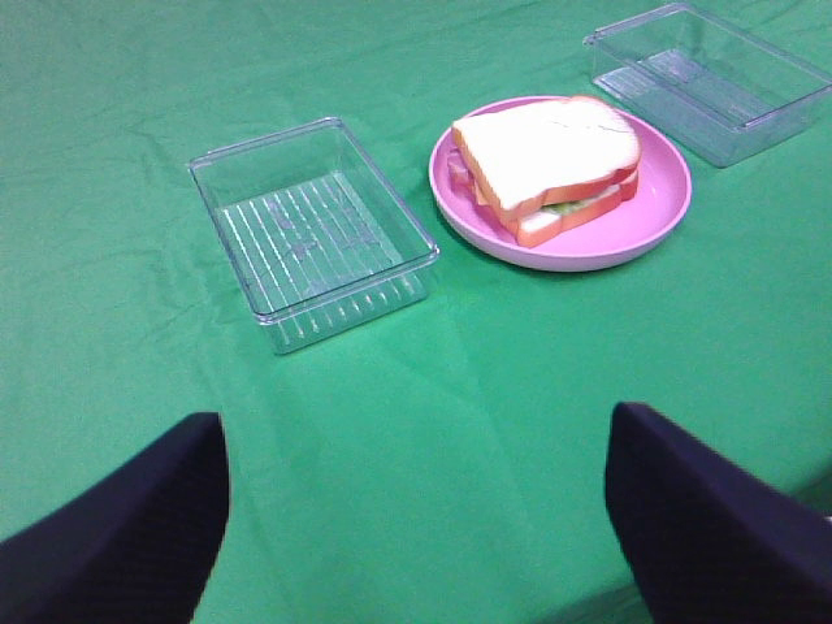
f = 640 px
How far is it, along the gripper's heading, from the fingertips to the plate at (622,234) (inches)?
around 15.3 in
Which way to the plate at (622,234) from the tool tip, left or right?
right
